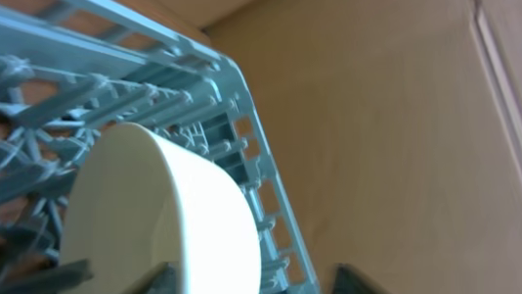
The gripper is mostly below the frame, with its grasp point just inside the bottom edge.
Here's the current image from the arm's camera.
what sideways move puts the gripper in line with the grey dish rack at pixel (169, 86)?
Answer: left: 11.0cm
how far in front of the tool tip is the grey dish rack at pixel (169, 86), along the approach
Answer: roughly 33.3cm
